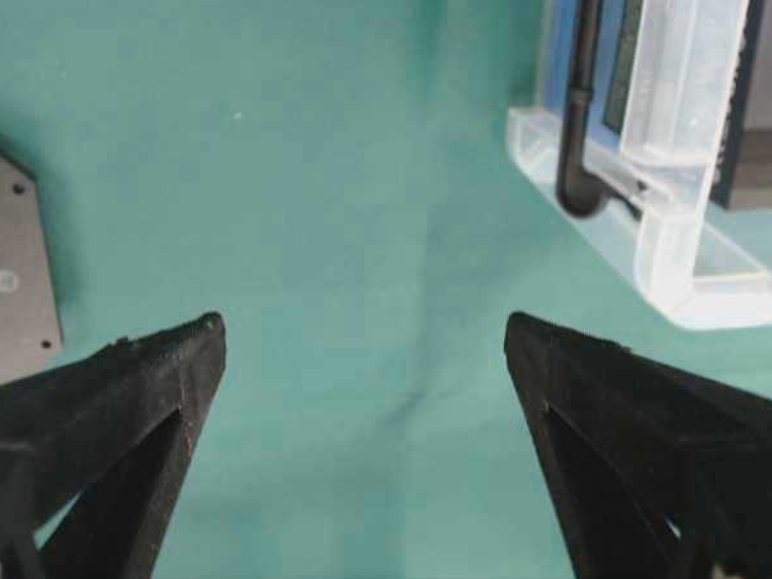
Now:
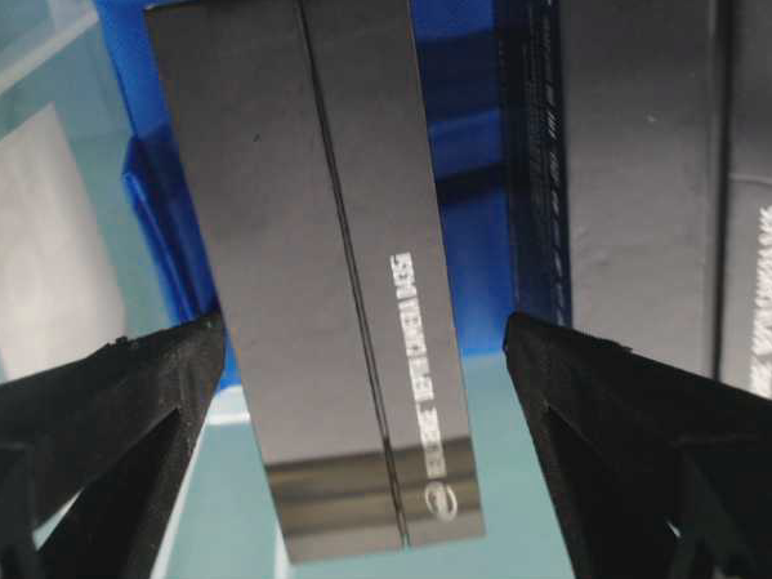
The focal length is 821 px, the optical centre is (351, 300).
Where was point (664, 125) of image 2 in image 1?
out of view
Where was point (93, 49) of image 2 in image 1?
out of view
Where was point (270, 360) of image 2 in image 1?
out of view
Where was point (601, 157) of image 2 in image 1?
out of view
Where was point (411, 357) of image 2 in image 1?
out of view
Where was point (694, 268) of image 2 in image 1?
out of view
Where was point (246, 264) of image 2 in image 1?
out of view
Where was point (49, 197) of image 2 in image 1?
out of view
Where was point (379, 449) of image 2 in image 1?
out of view
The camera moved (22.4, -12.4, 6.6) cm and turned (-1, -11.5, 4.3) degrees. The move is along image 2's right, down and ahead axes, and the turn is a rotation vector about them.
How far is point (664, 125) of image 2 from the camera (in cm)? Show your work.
In image 1: out of view, so can't triangulate
Depth ≈ 17.3 cm
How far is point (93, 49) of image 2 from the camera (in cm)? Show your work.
In image 1: out of view, so can't triangulate
Depth ≈ 23.5 cm
